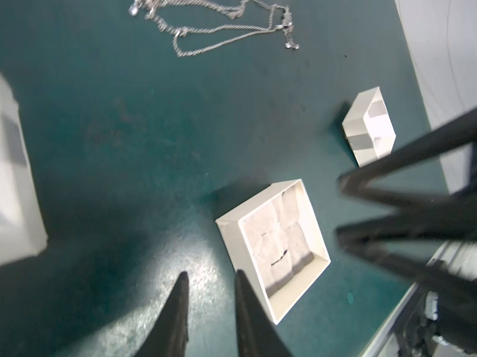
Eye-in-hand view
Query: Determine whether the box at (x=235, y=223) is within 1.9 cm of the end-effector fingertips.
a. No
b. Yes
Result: a. No
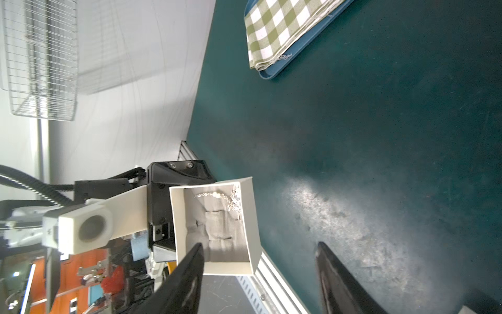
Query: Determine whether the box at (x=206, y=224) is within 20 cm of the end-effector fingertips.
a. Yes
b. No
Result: a. Yes
